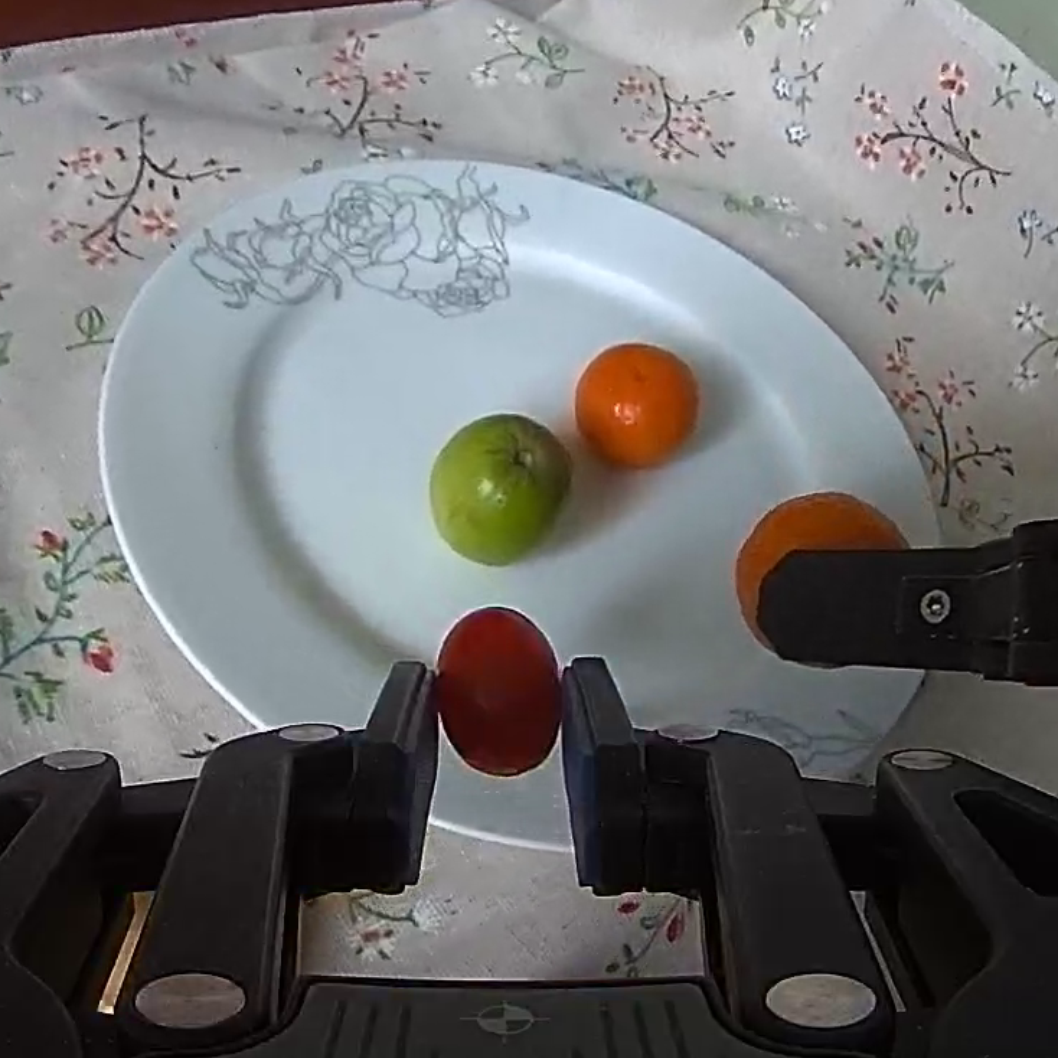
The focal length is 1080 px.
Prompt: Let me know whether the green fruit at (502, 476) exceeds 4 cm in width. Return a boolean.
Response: False

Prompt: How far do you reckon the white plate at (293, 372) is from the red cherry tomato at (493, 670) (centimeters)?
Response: Approximately 12.6 cm

